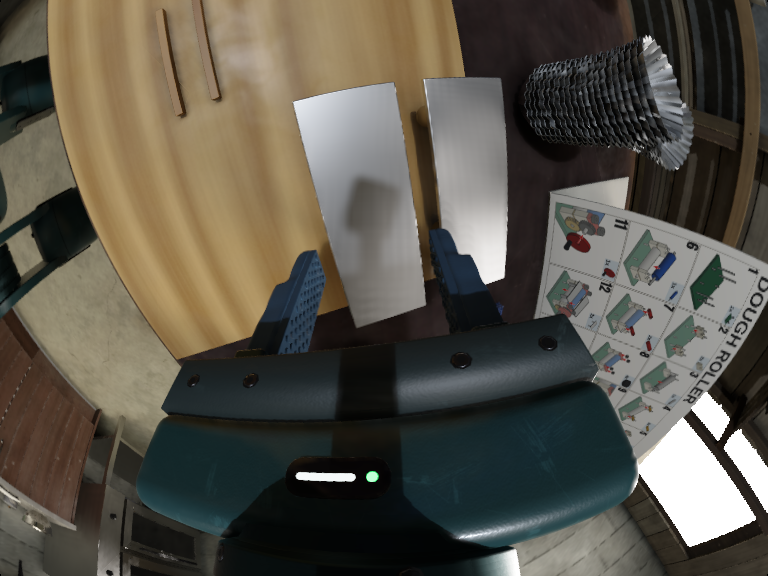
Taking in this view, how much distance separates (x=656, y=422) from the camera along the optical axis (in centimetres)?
27.1

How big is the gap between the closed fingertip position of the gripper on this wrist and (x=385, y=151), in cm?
5.7

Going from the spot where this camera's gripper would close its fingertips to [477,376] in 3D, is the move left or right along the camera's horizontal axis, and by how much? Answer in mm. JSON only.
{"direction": "right", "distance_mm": 24}

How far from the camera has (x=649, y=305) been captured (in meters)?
0.233

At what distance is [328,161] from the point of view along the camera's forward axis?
13.8 centimetres

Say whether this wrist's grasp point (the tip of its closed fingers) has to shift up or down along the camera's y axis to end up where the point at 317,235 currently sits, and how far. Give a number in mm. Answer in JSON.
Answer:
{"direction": "up", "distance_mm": 24}

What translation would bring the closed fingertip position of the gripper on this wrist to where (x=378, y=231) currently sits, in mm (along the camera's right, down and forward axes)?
(2, -16, 16)

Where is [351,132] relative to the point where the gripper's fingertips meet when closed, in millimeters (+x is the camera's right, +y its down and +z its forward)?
(-12, -63, -19)

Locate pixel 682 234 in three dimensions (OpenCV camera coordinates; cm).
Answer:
(29.7, -5.3, 17.3)

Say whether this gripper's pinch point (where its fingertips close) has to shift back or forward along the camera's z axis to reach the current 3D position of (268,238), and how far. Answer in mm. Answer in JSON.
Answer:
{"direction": "forward", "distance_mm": 59}

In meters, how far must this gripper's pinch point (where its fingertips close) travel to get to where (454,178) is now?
0.069

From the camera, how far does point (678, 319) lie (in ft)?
0.679

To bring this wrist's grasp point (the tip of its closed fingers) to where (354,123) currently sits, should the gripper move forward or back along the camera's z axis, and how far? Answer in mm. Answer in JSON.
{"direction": "back", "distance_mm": 21}

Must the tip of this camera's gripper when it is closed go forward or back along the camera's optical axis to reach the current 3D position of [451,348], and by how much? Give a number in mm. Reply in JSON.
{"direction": "back", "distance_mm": 89}

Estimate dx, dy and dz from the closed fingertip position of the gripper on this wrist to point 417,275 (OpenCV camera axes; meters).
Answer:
(0.027, 0.009, 0.041)

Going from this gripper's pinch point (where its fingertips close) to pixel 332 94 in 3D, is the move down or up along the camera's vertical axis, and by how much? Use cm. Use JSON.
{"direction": "up", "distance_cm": 7.9}

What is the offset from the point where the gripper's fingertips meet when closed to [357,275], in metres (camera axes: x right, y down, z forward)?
(-0.012, 0.009, 0.028)

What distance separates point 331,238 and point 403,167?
0.188 feet

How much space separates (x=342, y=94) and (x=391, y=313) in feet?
0.471

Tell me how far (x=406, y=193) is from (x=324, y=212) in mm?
48
